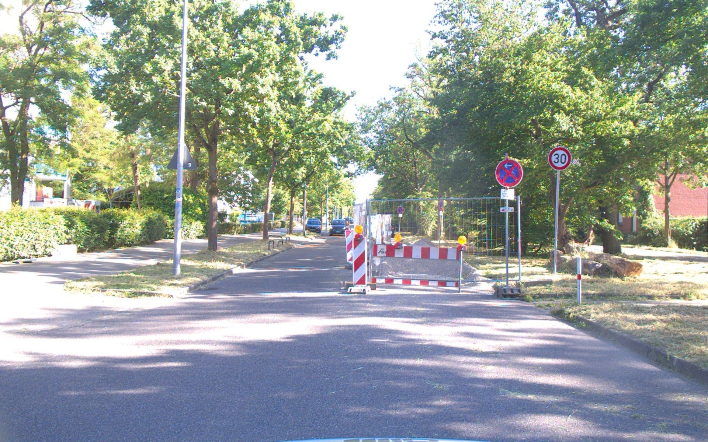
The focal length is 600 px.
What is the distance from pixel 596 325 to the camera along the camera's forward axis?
904cm

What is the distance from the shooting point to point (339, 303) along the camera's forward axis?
11.2 m

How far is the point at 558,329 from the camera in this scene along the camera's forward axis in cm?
882

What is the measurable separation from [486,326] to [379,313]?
187 centimetres

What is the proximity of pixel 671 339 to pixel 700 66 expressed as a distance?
32.3 ft

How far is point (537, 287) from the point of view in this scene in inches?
515

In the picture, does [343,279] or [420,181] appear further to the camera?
[420,181]

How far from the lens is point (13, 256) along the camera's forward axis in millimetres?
17397

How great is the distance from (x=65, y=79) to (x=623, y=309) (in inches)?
892

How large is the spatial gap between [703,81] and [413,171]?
1519 inches

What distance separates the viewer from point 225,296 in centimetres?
1283

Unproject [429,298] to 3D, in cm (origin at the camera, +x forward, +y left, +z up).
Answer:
(1224, -143, -159)

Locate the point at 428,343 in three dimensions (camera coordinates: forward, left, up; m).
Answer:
(7.49, -0.87, -1.51)

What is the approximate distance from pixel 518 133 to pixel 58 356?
1991 centimetres

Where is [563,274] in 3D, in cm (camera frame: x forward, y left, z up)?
(1513, -517, -140)

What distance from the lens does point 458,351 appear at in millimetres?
7080

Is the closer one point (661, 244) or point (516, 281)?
point (516, 281)

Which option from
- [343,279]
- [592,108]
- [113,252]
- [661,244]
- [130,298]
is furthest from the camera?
[661,244]

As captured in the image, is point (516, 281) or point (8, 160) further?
point (8, 160)

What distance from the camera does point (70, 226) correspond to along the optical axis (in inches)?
828

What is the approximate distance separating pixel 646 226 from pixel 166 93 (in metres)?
32.1

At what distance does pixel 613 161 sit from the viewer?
20.7 m

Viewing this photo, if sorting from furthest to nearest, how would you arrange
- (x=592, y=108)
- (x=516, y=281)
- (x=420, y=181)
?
1. (x=420, y=181)
2. (x=592, y=108)
3. (x=516, y=281)
